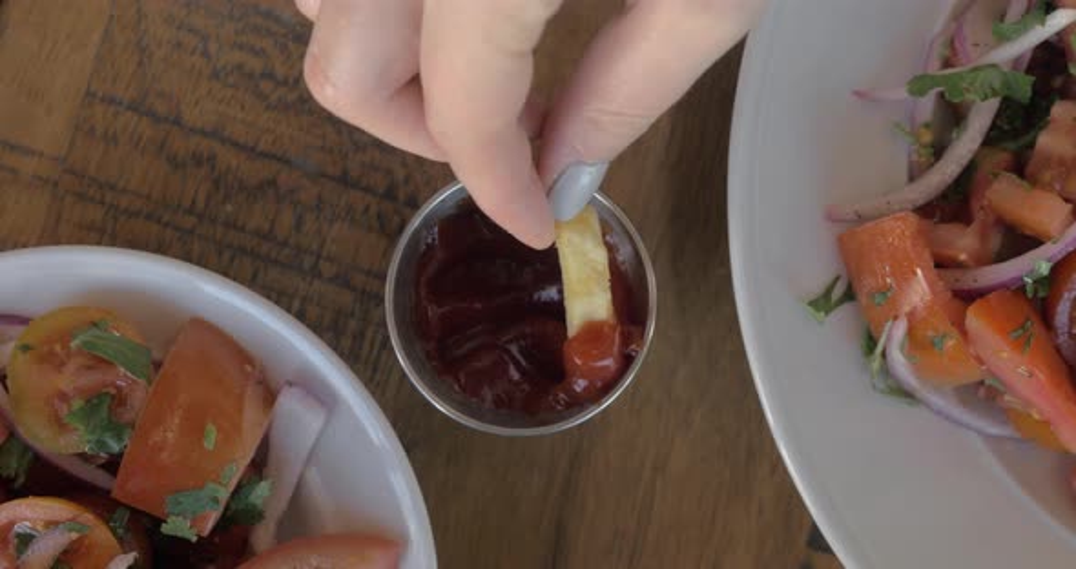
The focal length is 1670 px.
**What's your best estimate of how long the tomato slice @ [186, 420] is?**
43 mm end to end.

**Before I do anything, I need to know how wide the french fry @ [584, 270] is.**
Something like 10 mm.

**How long is it, the chopped parsley @ [974, 84]?**
Around 30 mm, longest side.

**Let's figure out how wide the tomato slice @ [186, 420] is.**
Looks like 26 mm.

**Let's figure out how wide the stainless steel cup @ [444, 387] is.**
Probably around 63 mm.

